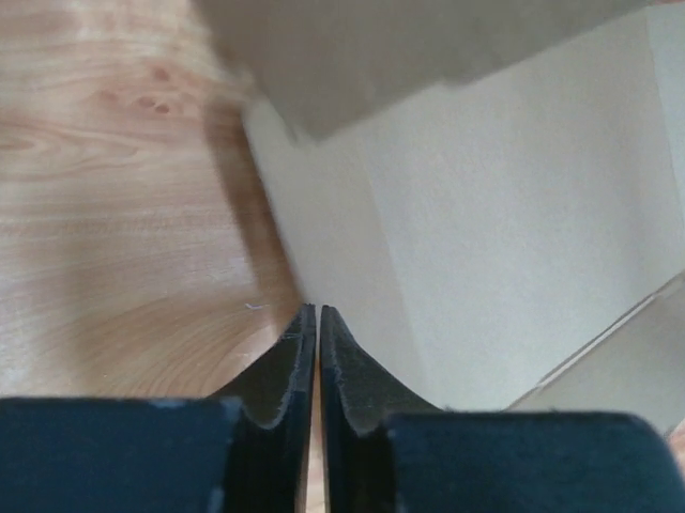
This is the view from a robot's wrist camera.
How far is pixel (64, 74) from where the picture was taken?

roughly 136 mm

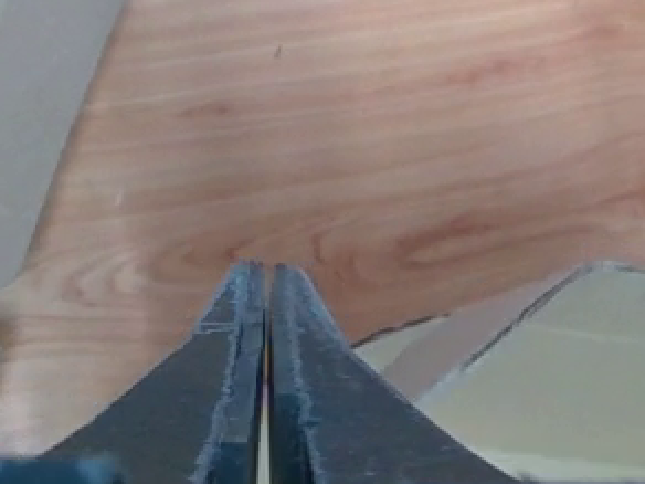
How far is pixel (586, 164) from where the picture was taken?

roughly 490 mm

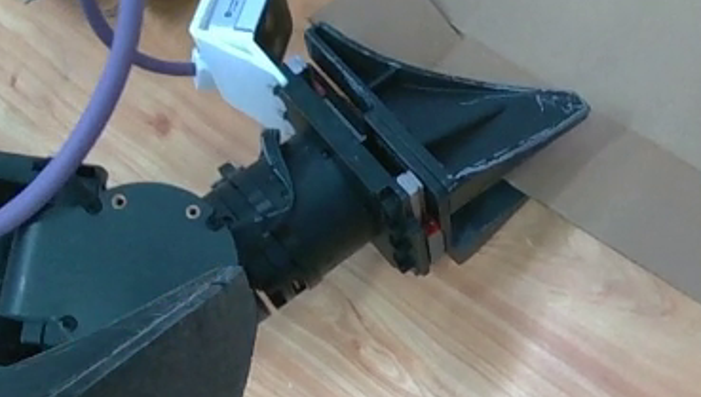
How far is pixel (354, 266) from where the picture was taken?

roughly 420 mm

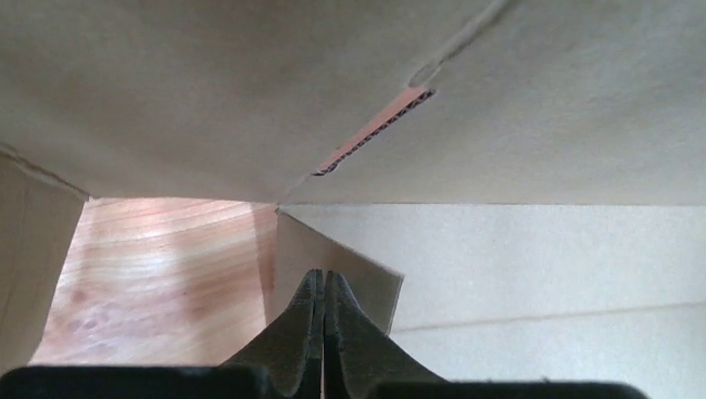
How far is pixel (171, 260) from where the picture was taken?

roughly 176 mm

